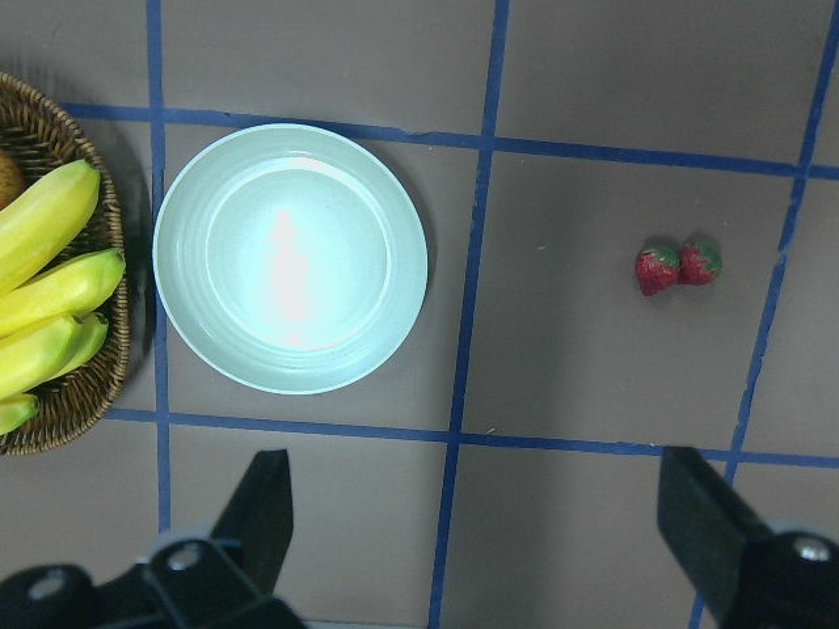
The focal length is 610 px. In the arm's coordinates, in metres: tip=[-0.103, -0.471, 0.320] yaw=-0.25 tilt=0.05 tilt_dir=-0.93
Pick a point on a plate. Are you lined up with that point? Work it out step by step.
Plate: pixel (290, 254)
Spot straight below the gripper: (437, 264)
Error right in the picture ≈ -0.111 m
Error up in the picture ≈ 0.011 m
Picture right, in the arm's axes = (cos(yaw), sin(yaw)) = (cos(-0.25), sin(-0.25)) = (0.969, -0.247)
Picture up, in the arm's axes = (-sin(yaw), cos(yaw)) = (0.247, 0.969)
Move = error right × picture right + error up × picture up = -0.111 × (0.969, -0.247) + 0.011 × (0.247, 0.969) = (-0.105, 0.038) m
Target = tip + move = (-0.103, -0.471) + (-0.105, 0.038) = (-0.208, -0.433) m
Distance to move = √((-0.105)² + 0.038²) = 0.112 m
Lined up (within 0.02 m)? 0.112 ≥ 0.02, so no
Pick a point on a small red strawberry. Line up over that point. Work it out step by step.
Small red strawberry: pixel (657, 262)
Spot straight below the gripper: (437, 264)
Error right in the picture ≈ 0.159 m
Error up in the picture ≈ 0.002 m
Picture right, in the arm's axes = (cos(yaw), sin(yaw)) = (cos(-0.25), sin(-0.25)) = (0.969, -0.247)
Picture up, in the arm's axes = (-sin(yaw), cos(yaw)) = (0.247, 0.969)
Move = error right × picture right + error up × picture up = 0.159 × (0.969, -0.247) + 0.002 × (0.247, 0.969) = (0.155, -0.037) m
Target = tip + move = (-0.103, -0.471) + (0.155, -0.037) = (0.052, -0.508) m
Distance to move = √(0.155² + (-0.037)²) = 0.159 m
Lined up to begin with (within 0.02 m)? 0.159 ≥ 0.02, so no
